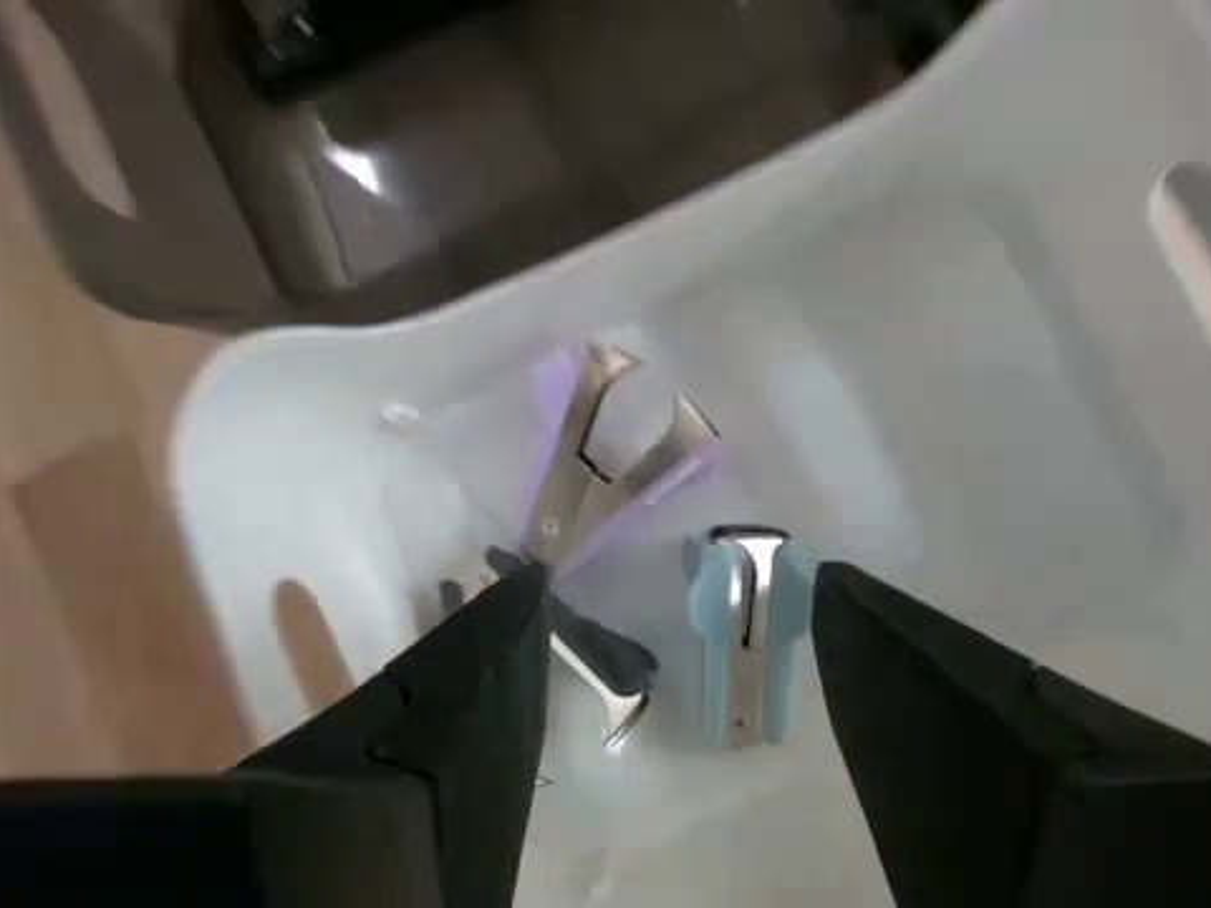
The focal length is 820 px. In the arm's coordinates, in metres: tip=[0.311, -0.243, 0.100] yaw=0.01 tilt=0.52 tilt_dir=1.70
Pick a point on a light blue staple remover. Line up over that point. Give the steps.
Light blue staple remover: at (748, 566)
Going straight down, the gripper lands at: (685, 590)
Offset right in the picture ≈ 0.014 m
Offset up in the picture ≈ 0.006 m
Picture right, in the arm's axes = (cos(yaw), sin(yaw)) = (cos(0.01), sin(0.01)) = (1.000, 0.010)
Picture up, in the arm's axes = (-sin(yaw), cos(yaw)) = (-0.010, 1.000)
Move = offset right × picture right + offset up × picture up = 0.014 × (1.000, 0.010) + 0.006 × (-0.010, 1.000) = (0.014, 0.006) m
New position = tip + move = (0.311, -0.243) + (0.014, 0.006) = (0.325, -0.237) m
Length of the move = √(0.014² + 0.006²) = 0.015 m
Lined up before moving (within 0.02 m)? 0.015 < 0.02, so yes
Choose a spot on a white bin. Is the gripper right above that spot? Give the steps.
White bin: at (1040, 374)
Going straight down, the gripper lands at: (685, 590)
Offset right in the picture ≈ 0.092 m
Offset up in the picture ≈ 0.055 m
Picture right, in the arm's axes = (cos(yaw), sin(yaw)) = (cos(0.01), sin(0.01)) = (1.000, 0.010)
Picture up, in the arm's axes = (-sin(yaw), cos(yaw)) = (-0.010, 1.000)
Move = offset right × picture right + offset up × picture up = 0.092 × (1.000, 0.010) + 0.055 × (-0.010, 1.000) = (0.091, 0.056) m
New position = tip + move = (0.311, -0.243) + (0.091, 0.056) = (0.402, -0.187) m
Length of the move = √(0.091² + 0.056²) = 0.107 m
Lined up (within 0.02 m)? 0.107 ≥ 0.02, so no
